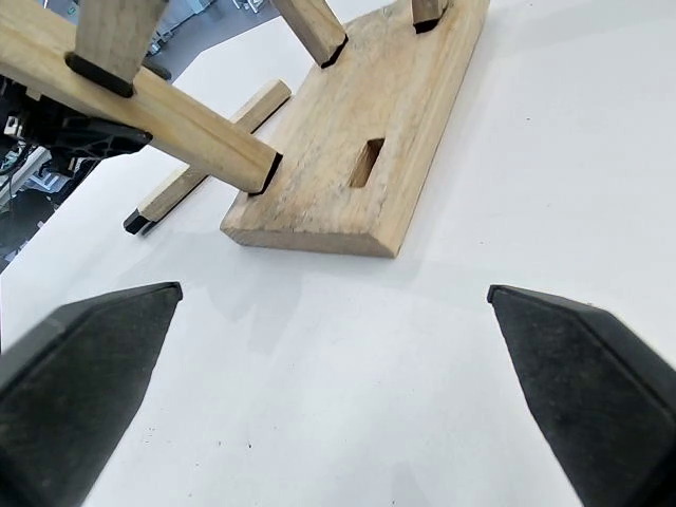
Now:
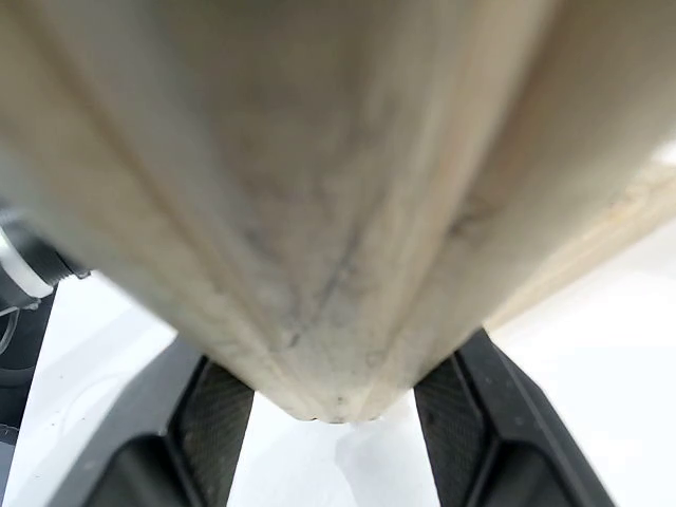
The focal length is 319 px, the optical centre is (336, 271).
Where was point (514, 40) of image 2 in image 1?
out of view
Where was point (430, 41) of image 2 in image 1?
out of view
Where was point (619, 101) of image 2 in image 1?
out of view
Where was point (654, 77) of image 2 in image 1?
out of view
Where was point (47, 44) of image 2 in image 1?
out of view
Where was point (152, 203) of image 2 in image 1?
out of view
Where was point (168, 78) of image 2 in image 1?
out of view
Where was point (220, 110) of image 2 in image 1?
out of view
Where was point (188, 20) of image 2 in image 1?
out of view
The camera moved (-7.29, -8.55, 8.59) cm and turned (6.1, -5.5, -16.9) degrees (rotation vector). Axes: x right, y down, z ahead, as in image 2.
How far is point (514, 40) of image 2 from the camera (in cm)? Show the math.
In image 1: out of view, so can't triangulate
Depth ≈ 3.4 cm
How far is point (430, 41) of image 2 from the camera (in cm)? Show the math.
In image 1: out of view, so can't triangulate
Depth ≈ 3.3 cm
